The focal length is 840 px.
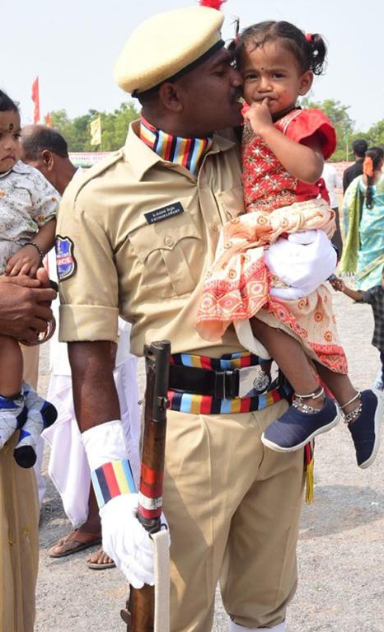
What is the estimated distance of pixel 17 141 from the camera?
7.70ft

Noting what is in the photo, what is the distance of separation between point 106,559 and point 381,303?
3.20 metres

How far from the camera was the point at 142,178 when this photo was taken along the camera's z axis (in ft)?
7.05

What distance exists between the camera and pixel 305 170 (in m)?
2.12

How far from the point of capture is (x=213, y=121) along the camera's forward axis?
2175 millimetres

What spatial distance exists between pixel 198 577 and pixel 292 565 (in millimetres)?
352

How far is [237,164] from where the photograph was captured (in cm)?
232

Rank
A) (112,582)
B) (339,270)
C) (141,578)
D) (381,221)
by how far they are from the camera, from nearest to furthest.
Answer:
(141,578)
(112,582)
(381,221)
(339,270)

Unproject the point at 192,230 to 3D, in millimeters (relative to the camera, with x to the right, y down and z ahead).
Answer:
(1, -223, 2169)

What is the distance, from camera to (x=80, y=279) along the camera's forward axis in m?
2.10

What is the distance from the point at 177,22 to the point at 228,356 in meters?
0.87

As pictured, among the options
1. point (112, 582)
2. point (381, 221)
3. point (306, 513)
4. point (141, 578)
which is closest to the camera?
point (141, 578)

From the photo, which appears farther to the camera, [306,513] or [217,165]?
[306,513]

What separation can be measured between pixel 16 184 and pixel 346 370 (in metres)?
1.08

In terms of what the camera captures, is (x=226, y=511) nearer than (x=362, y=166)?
Yes

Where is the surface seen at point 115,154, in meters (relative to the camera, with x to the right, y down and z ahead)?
(-0.20, -0.43, 2.23)

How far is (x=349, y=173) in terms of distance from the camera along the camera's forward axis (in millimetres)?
11568

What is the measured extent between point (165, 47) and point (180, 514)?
46.8 inches

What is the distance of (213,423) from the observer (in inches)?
84.5

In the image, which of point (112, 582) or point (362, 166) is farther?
point (362, 166)

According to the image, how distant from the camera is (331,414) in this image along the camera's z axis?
2236mm

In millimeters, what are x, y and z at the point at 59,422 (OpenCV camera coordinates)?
(-657, 528, 4156)

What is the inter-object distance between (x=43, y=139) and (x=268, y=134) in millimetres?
2167
